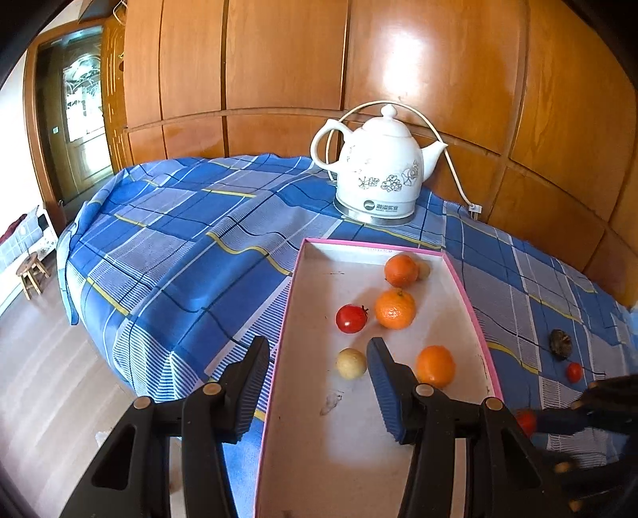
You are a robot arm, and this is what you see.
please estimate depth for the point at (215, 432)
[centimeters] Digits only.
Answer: 5.8
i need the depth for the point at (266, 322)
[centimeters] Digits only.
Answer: 23.7
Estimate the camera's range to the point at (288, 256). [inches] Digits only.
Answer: 12.2
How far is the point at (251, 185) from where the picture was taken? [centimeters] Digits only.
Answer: 49.6
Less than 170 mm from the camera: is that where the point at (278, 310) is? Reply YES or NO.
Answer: NO.
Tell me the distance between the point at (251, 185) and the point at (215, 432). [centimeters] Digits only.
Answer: 51.7
